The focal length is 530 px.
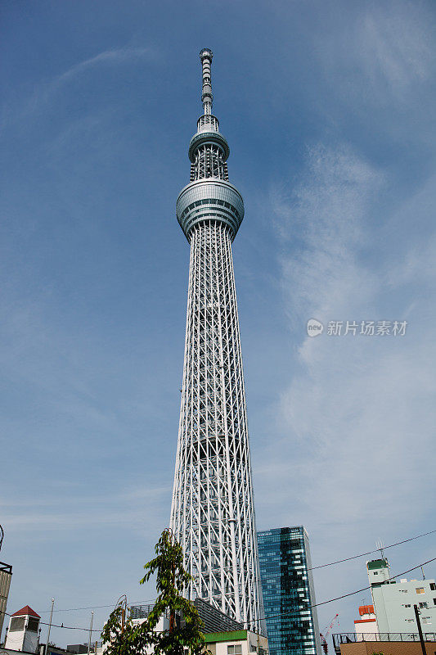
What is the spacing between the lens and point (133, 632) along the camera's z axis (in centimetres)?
2011

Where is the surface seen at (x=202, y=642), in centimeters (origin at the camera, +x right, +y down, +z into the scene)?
(-60, 1204, 2044)

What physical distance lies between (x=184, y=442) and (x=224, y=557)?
55.3ft

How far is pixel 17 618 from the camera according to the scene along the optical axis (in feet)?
122

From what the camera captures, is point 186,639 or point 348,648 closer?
point 186,639

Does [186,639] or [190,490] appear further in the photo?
[190,490]

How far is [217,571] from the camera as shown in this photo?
64875 millimetres

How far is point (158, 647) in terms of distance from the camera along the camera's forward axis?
1991cm

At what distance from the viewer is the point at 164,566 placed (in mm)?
20719

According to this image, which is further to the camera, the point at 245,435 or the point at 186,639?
the point at 245,435

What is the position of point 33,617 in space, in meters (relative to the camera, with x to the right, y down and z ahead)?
(-12.97, 20.44, 37.62)

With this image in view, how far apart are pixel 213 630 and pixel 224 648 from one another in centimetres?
926

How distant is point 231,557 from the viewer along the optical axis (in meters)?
65.6

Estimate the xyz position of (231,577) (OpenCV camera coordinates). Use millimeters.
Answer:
(1579, 30140, 64375)

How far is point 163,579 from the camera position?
2030 centimetres

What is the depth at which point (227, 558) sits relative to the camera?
65.8 metres

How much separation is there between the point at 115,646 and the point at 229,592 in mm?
45875

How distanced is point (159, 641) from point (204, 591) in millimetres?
48278

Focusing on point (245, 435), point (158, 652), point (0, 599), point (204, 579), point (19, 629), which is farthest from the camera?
point (245, 435)

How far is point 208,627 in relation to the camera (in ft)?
169

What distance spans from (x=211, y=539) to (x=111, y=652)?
47.6 m

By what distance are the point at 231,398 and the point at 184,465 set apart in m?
11.8

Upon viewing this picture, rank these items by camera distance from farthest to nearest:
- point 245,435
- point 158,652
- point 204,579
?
point 245,435 → point 204,579 → point 158,652
